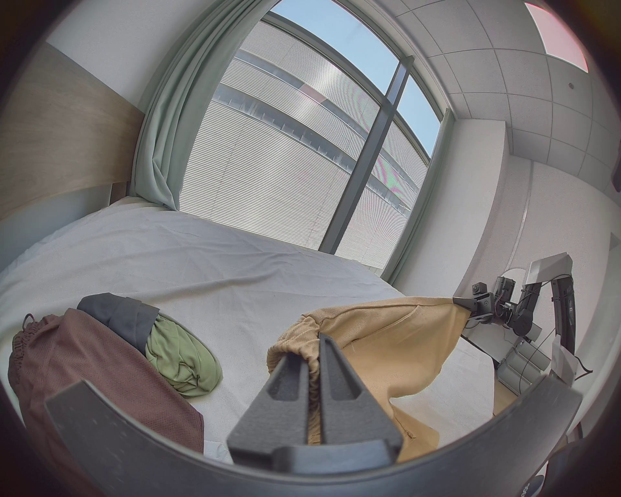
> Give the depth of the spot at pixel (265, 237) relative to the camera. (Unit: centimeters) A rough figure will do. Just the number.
112
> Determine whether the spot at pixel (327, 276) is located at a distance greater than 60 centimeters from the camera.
yes
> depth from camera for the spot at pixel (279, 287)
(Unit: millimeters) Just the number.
582
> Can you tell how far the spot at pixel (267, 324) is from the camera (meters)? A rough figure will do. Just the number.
0.38
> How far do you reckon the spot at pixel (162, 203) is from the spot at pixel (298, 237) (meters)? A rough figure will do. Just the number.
1.03
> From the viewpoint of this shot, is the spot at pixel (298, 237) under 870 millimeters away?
no
